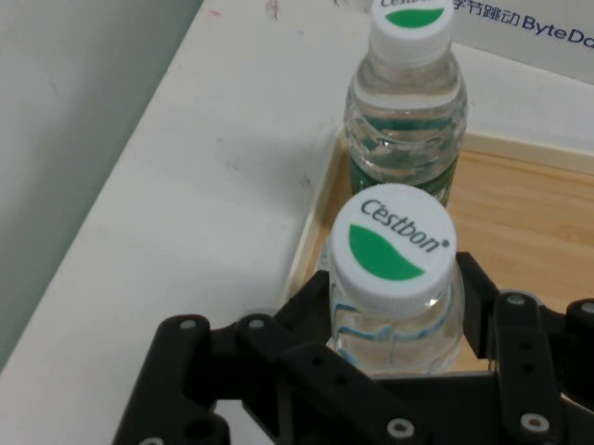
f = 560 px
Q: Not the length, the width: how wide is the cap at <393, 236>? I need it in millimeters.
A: 35
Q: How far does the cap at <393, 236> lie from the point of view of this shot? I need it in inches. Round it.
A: 6
